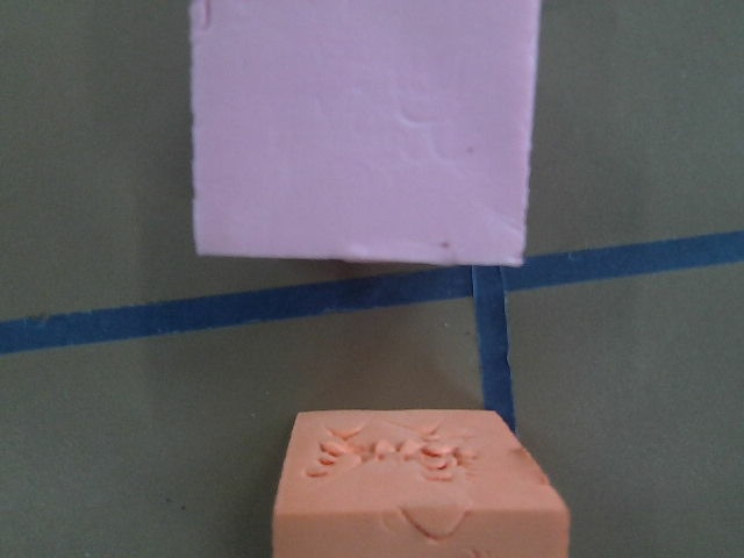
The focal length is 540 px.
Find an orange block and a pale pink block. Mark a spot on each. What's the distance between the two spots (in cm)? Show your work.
Orange block: at (378, 483), depth: about 11.8 cm
Pale pink block: at (363, 128), depth: about 9.8 cm
Offset across the image: about 7.2 cm
Depth offset = 11.8 - 9.8 = 2.0 cm
Straight-line distance = sqrt(offset across the image^2 + depth offset^2) = sqrt(7.2^2 + 2.0^2) = 7.5 cm
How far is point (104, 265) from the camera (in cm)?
15.6
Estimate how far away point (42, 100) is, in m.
0.148
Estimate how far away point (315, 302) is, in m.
0.161
